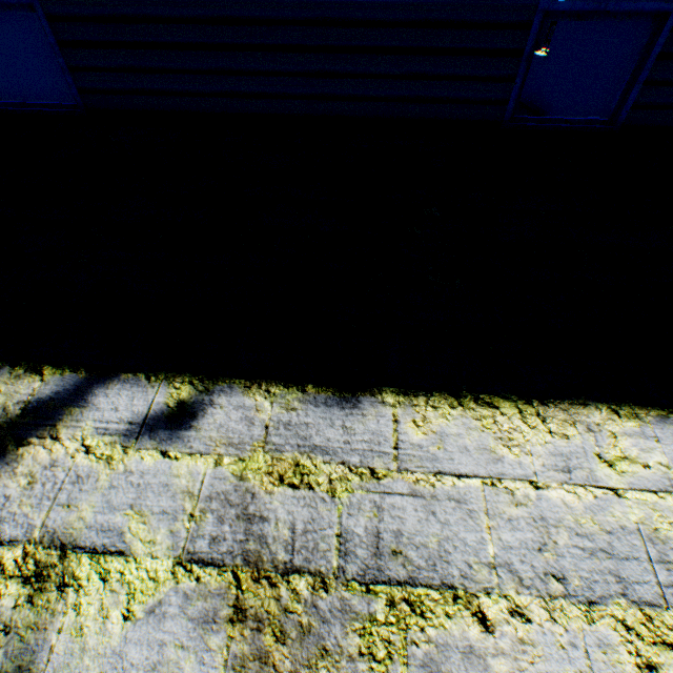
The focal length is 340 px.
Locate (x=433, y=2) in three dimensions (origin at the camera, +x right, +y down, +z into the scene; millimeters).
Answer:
(747, -2564, 2584)

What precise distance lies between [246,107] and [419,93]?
159cm

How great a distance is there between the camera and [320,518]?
131cm

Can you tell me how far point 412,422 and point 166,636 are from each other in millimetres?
1169

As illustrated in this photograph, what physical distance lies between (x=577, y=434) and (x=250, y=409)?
1.47 m

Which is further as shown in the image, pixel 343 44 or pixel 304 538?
pixel 343 44

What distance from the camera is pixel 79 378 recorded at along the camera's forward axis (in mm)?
1665

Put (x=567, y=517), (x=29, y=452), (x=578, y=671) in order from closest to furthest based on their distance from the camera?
(x=578, y=671) → (x=567, y=517) → (x=29, y=452)

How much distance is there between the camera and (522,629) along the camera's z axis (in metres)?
1.12

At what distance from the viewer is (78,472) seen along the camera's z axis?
4.64ft

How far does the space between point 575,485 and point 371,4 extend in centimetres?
349

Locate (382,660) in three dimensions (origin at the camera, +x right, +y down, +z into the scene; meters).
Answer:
(0.15, 1.04, 1.08)

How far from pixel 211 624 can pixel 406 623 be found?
0.66 metres

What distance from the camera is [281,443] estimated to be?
148cm

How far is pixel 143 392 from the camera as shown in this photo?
1.62 meters

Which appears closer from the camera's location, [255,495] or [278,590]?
[278,590]

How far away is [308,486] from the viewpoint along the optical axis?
138cm

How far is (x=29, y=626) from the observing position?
1135 mm

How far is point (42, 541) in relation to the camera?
1.27m

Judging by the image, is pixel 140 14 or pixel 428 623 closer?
pixel 428 623

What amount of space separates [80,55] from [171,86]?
0.79 m

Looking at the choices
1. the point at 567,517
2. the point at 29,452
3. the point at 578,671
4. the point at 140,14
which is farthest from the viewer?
the point at 140,14

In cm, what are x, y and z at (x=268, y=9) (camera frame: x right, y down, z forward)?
(-54, -261, 269)
